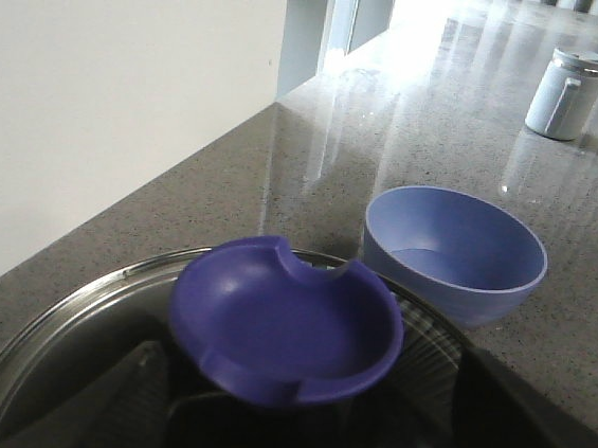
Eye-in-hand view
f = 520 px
1. How far ahead of the fingertips is the blue bowl at (450, 246), measured along the gripper's pointing direction? A rough figure will do.
359 mm
2. Could you work out how far sideways the hand must move to line up with the blue bowl at (450, 246)? A rough figure will do.
right: 132 mm
